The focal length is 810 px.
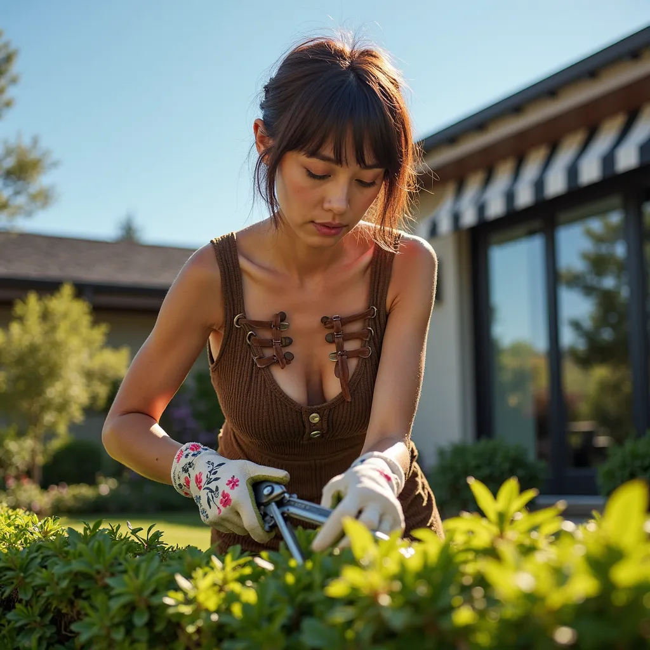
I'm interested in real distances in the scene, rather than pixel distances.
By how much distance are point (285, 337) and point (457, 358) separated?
22.8ft

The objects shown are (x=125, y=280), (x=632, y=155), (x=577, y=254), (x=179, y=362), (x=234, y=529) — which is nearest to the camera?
(x=234, y=529)

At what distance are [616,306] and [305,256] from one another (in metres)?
6.59

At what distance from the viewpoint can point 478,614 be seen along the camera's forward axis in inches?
31.5

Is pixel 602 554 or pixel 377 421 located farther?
pixel 377 421

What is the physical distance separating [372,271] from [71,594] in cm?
112

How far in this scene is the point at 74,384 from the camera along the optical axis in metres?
11.2

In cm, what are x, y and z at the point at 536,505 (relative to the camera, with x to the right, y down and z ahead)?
(185, 158, 711)

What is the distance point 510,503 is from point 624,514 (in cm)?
26

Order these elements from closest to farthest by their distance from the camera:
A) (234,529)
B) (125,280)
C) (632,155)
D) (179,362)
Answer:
1. (234,529)
2. (179,362)
3. (632,155)
4. (125,280)

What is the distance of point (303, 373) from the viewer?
208cm

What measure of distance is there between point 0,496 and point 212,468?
27.5ft

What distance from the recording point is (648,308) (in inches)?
283

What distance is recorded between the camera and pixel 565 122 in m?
7.19

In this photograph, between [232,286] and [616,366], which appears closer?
[232,286]

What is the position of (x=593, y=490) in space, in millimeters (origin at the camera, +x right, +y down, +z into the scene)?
(2522, 1561, 7648)

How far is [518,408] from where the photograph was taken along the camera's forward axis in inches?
336

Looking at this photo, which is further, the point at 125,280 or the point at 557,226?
the point at 125,280

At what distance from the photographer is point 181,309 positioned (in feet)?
6.51

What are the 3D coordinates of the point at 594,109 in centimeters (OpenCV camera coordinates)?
(229, -183, 690)

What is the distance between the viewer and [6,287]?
1366cm

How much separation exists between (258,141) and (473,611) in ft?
5.09

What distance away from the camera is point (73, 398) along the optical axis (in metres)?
11.2
